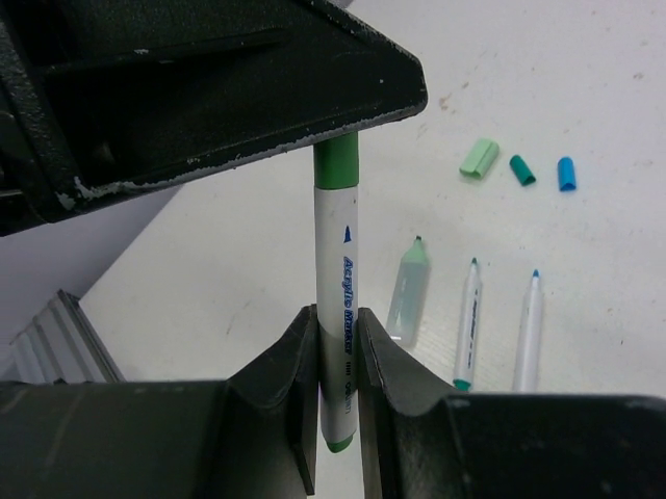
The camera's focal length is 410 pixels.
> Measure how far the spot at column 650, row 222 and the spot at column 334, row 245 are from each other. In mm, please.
~305 mm.
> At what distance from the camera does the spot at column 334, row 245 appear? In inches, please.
~4.5 in.
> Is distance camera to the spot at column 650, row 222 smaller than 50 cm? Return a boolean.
True
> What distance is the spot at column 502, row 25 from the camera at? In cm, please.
~49.5 cm.
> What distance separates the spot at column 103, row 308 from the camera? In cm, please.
~53.5 cm.
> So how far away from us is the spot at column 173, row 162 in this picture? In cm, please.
~8.3 cm.
